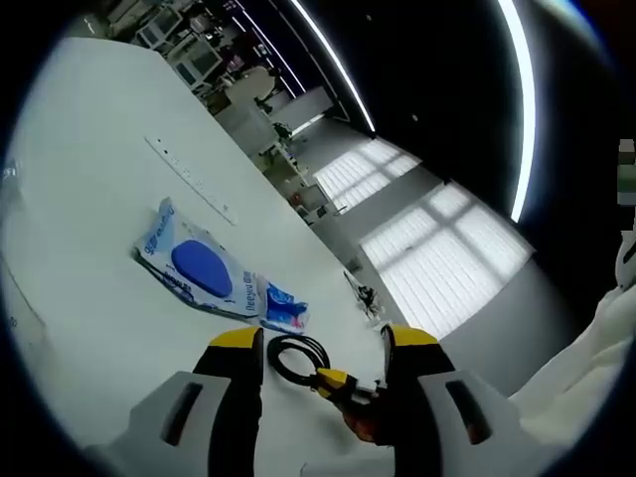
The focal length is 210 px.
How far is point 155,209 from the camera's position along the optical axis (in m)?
0.233

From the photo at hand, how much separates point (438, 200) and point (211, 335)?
3.083 m

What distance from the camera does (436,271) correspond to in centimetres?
213.6

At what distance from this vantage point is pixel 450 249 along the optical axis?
2184 mm

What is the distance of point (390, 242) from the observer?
268.0cm

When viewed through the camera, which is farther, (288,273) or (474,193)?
(474,193)

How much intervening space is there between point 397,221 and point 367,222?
17.87 inches

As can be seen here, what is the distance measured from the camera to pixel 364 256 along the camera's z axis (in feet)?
8.944

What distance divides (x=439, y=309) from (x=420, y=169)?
2.325 meters

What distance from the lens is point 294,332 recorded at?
0.392 m

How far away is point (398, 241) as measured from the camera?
2616 millimetres

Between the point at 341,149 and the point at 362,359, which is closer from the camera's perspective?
the point at 362,359

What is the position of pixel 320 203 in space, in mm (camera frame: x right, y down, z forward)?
(-61, -485, 3112)

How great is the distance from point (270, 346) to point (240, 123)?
59.12 inches

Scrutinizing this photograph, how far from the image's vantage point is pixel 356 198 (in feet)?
11.434

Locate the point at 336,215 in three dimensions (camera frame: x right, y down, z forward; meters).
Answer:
(0.194, -0.337, 3.435)

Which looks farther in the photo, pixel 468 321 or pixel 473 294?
pixel 473 294
